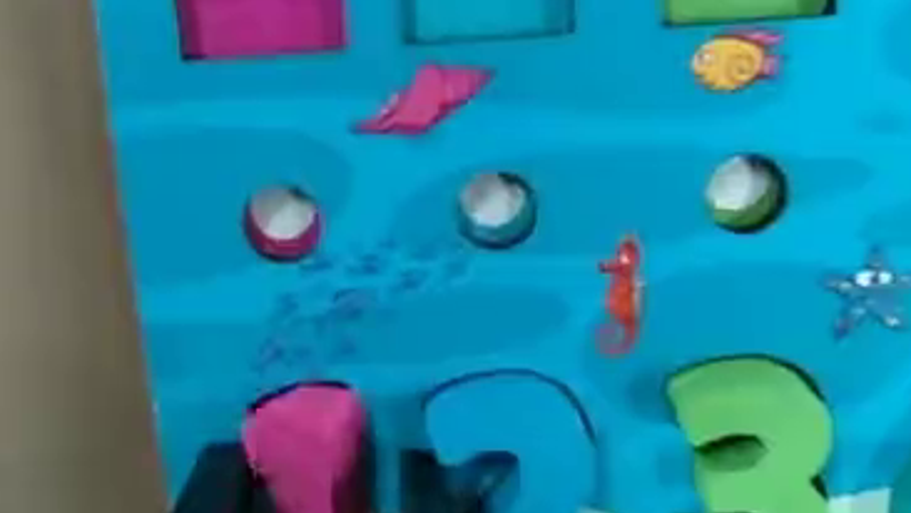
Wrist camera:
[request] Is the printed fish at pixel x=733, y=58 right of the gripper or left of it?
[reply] right
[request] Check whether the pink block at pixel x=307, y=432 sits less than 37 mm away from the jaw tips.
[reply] Yes
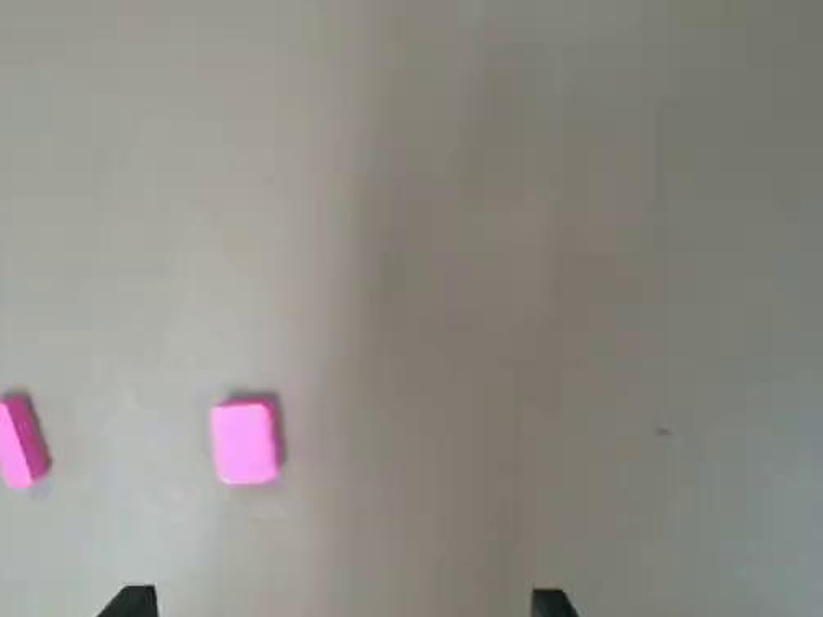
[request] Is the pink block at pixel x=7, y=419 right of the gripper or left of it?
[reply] left
